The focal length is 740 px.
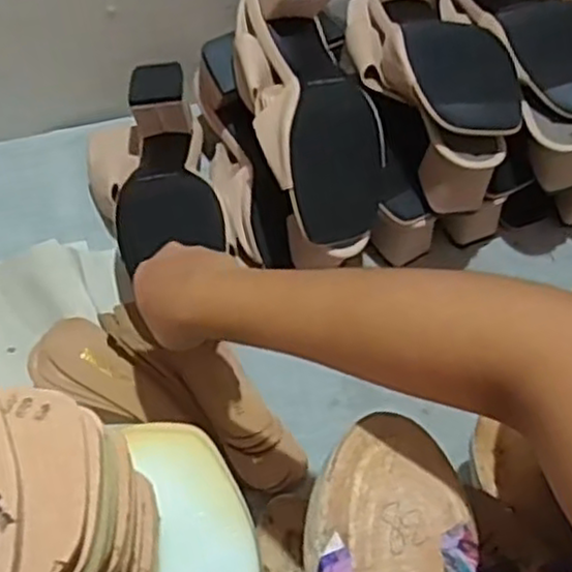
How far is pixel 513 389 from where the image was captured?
0.29 m

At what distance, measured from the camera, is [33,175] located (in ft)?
2.39

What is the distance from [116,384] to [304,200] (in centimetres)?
20.8

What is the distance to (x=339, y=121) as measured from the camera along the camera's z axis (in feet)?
1.96

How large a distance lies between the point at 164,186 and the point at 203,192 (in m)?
0.03

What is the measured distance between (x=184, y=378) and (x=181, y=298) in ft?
0.57

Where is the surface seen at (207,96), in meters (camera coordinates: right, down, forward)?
(-0.072, -0.173, 0.691)

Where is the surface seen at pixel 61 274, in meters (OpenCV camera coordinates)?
(-0.178, -0.008, 0.592)

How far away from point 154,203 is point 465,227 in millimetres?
291

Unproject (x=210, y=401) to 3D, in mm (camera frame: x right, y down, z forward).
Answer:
(-61, 94, 591)

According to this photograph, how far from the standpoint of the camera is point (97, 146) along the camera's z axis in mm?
716

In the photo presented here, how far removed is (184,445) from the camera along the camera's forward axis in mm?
402

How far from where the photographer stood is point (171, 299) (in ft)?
1.45

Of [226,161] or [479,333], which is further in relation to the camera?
[226,161]

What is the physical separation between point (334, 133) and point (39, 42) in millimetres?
282

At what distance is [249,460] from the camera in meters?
0.56

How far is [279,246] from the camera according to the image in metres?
0.63

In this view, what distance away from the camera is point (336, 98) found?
1.948 feet
